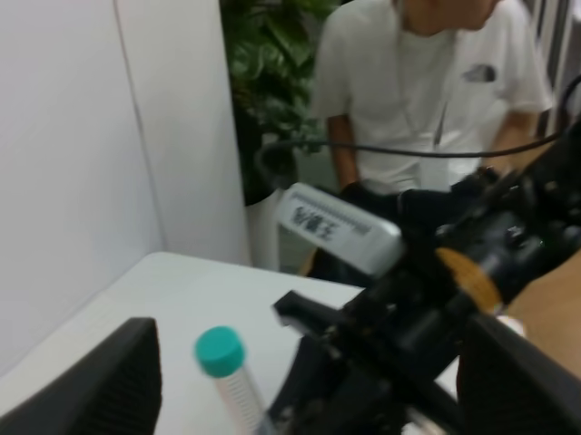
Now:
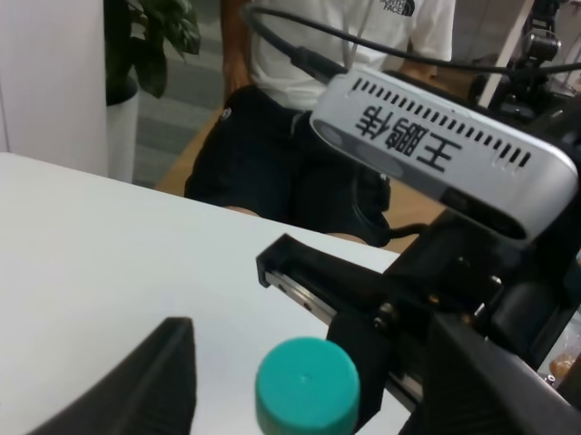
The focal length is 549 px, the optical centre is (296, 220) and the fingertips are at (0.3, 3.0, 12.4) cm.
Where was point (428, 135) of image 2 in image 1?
[323, 221]
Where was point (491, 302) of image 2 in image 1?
[383, 317]
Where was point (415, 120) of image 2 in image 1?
[317, 213]
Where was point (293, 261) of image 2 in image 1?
[295, 307]
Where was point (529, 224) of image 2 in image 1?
[371, 271]
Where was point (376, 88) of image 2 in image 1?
[299, 199]
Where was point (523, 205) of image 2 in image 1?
[365, 259]
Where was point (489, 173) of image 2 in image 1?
[350, 240]
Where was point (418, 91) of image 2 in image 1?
[320, 195]
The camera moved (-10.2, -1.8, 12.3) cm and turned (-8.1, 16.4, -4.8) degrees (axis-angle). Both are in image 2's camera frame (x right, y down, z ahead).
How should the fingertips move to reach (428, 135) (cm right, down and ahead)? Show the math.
In image 1: (323, 221)
Lens distortion: small
Corrected for the turn = (323, 221) rotated by (8.1, -16.4, 4.8) degrees = (166, 137)
Shift in x = 166 - 428 = -262 px
Pixels from centre = 166 - 296 = -130 px
Depth = (focal length × move right - pixels from centre × move ahead) / shift = (549 × (-10.2) - (-130) × 12.3) / (-262) = (-5599.8 - (-1599)) / (-262) = -4000.8 / (-262) = 15.3 cm
Right of the camera = (x - centre x) × depth / focal length = (428 - 296) × 15.3 / 549 = 3.7 cm
Down from the camera = (y - centre y) × depth / focal length = (135 - 220) × 15.3 / 549 = -2.4 cm
From the fingertips = (right, down, depth) - fingertips = (3.7, -2.4, 15.3) - (0.3, 3.0, 12.4) = (3.4, -5.4, 2.9) cm
Would the fingertips close on that exact spot? no
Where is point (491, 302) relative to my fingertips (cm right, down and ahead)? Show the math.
In image 1: (383, 317)
Lens distortion: small
Corrected for the turn = (383, 317) rotated by (8.1, -16.4, 4.8) degrees = (219, 238)
Shift in x = 219 - 491 = -272 px
Pixels from centre = 219 - 296 = -77 px
Depth = (focal length × move right - pixels from centre × move ahead) / shift = (549 × (-10.2) - (-77) × 12.3) / (-272) = (-5599.8 - (-947.1)) / (-272) = -4652.7 / (-272) = 17.1 cm
Right of the camera = (x - centre x) × depth / focal length = (491 - 296) × 17.1 / 549 = 6.1 cm
Down from the camera = (y - centre y) × depth / focal length = (302 - 220) × 17.1 / 549 = 2.6 cm
From the fingertips = (right, down, depth) - fingertips = (6.1, 2.6, 17.1) - (0.3, 3.0, 12.4) = (5.8, -0.4, 4.7) cm
Would the fingertips close on that exact spot? no
